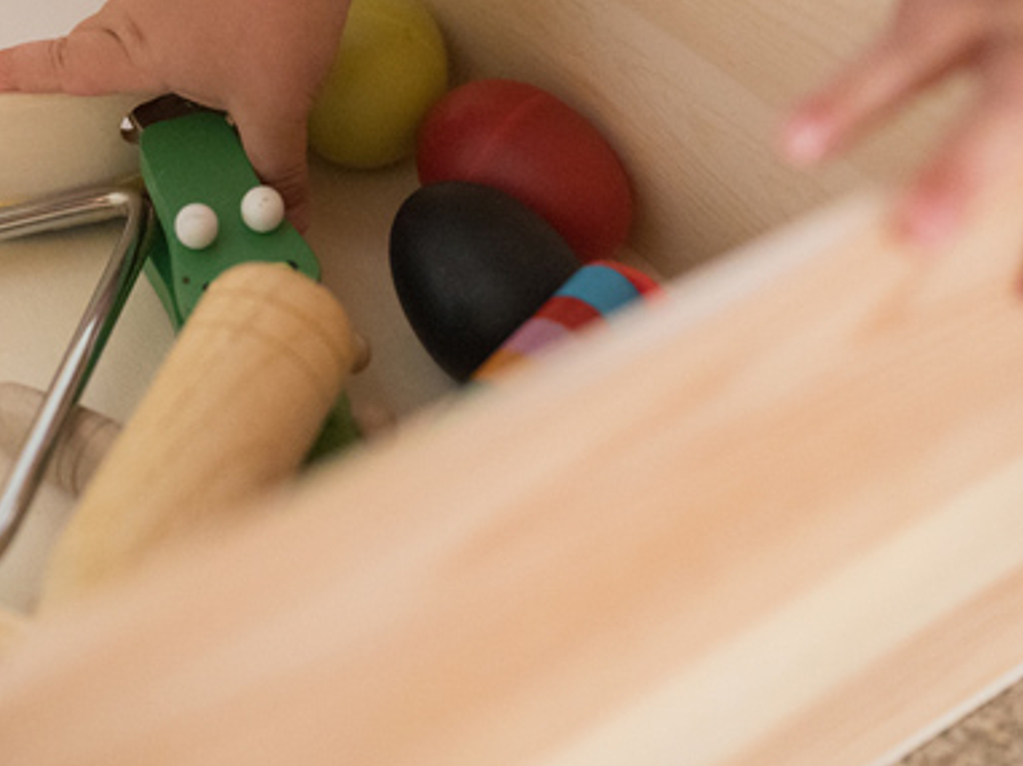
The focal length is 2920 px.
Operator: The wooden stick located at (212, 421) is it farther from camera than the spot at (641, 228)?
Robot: No
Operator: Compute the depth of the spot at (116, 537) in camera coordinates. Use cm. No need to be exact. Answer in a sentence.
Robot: The spot at (116, 537) has a depth from the camera of 59 centimeters.
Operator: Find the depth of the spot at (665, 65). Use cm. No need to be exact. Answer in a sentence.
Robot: From the viewpoint of this photo, the spot at (665, 65) is 70 centimeters away.
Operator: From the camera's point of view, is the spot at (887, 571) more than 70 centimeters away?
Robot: No
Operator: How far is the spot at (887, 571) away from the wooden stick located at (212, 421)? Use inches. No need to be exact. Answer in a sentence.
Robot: The direct distance between the spot at (887, 571) and the wooden stick located at (212, 421) works out to 6 inches.
